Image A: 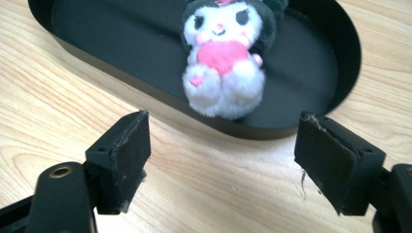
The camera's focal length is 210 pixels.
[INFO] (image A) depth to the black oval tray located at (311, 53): 7.6 inches
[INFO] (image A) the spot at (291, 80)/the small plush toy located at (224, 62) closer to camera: the small plush toy located at (224, 62)
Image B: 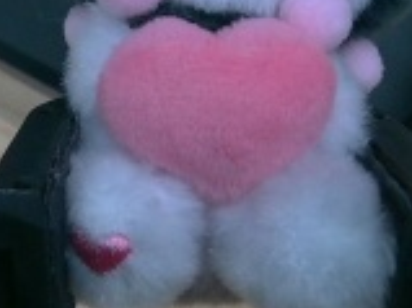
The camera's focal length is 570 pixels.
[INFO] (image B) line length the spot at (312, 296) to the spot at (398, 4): 1.7 inches
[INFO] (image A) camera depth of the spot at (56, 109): 6.9 inches
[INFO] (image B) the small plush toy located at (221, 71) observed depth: 2.7 inches
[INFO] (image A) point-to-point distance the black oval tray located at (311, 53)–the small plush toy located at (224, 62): 4.3 inches
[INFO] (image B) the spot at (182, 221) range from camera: 2.9 inches
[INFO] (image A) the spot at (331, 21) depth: 7.3 inches
